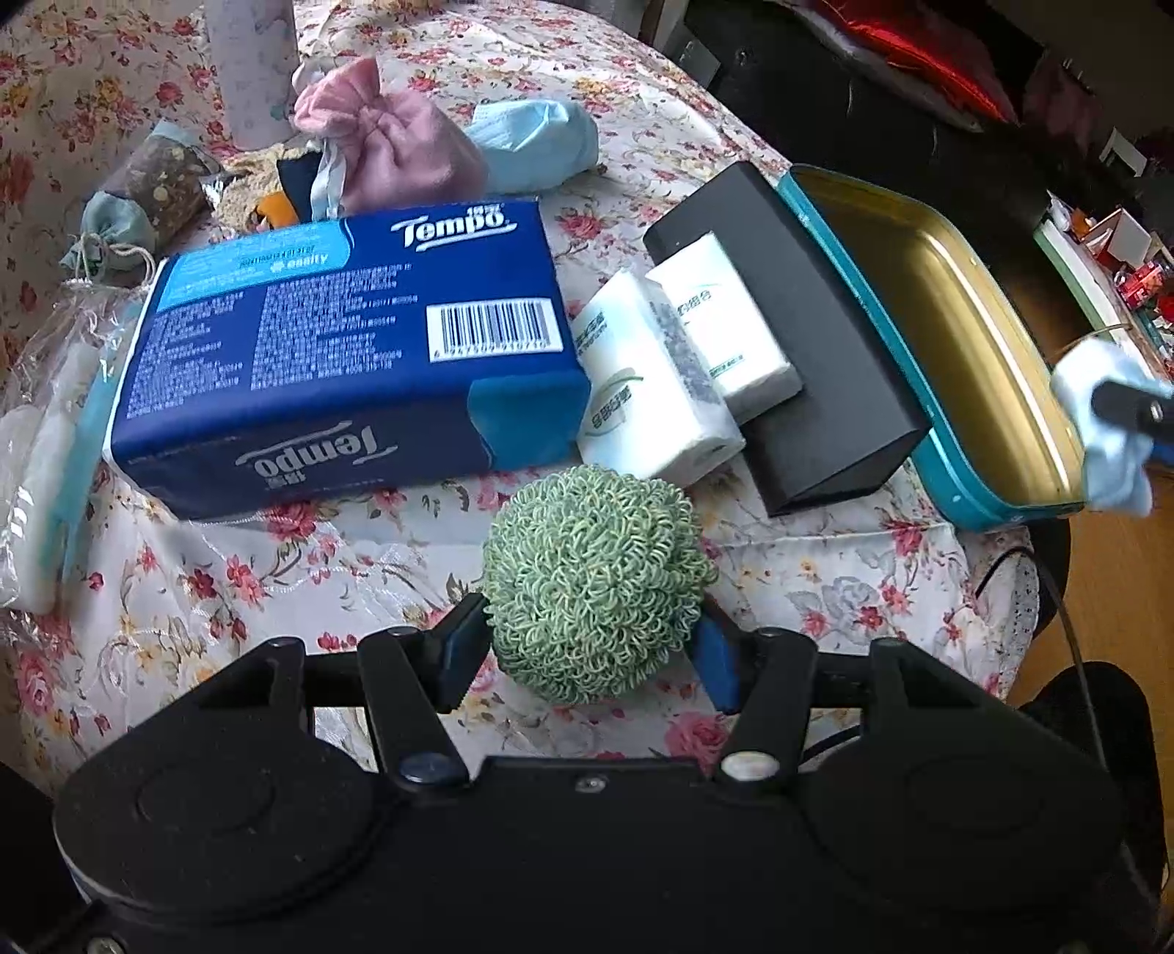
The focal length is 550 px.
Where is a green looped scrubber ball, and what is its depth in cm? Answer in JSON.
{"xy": [595, 580], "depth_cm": 11.4}
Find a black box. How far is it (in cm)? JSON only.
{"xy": [808, 331], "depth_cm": 19.9}
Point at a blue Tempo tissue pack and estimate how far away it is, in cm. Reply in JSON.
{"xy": [344, 353], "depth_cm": 14.1}
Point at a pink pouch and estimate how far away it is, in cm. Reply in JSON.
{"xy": [395, 147], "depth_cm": 17.4}
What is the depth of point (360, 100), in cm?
15.8
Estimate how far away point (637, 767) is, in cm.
6.1
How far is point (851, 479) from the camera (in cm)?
19.7
